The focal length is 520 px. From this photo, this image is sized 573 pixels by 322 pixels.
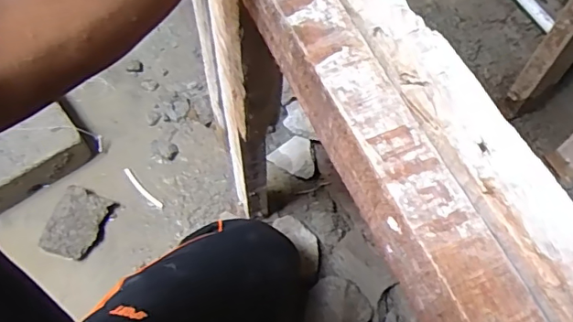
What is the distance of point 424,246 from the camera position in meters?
0.246

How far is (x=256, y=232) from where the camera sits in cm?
76.2

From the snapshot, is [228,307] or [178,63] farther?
[178,63]

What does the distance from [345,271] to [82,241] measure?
45.6 centimetres

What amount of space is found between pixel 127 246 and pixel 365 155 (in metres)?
0.748

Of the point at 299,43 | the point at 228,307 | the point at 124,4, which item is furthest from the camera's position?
the point at 228,307

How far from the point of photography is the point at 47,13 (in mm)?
243

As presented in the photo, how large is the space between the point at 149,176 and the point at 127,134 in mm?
108

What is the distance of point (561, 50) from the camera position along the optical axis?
84.6 centimetres

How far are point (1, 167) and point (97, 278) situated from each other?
0.843ft

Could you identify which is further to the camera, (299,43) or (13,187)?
(13,187)

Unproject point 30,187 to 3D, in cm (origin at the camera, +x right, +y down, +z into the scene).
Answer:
(-47.0, 5.0, 94.8)

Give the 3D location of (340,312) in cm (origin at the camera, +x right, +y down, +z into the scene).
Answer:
(8.6, 24.1, 82.0)

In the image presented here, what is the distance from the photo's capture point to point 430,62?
28.8 cm

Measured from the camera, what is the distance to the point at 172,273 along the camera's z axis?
64.7cm

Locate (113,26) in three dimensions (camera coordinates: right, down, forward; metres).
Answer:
(-0.088, -0.068, 0.261)

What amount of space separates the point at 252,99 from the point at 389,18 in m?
0.252

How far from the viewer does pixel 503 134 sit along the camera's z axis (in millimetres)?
267

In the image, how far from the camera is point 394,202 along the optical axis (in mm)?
259

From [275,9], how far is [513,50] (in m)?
0.846

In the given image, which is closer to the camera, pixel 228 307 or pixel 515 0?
pixel 228 307

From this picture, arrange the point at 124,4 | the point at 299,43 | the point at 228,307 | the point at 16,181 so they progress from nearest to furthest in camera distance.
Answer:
the point at 124,4
the point at 299,43
the point at 228,307
the point at 16,181

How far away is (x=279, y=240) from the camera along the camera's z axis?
2.465ft
